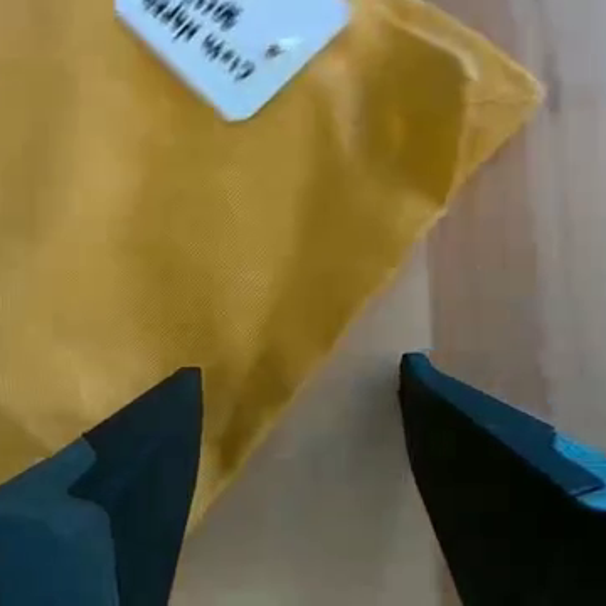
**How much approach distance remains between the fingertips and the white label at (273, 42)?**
3.6 cm.

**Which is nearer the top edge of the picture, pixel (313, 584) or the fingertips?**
The fingertips.

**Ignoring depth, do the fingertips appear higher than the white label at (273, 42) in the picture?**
Nope.

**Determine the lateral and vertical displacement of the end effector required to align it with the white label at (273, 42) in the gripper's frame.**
0.9 cm to the left / 6.7 cm up.

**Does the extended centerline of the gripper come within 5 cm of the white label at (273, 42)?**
Nope.

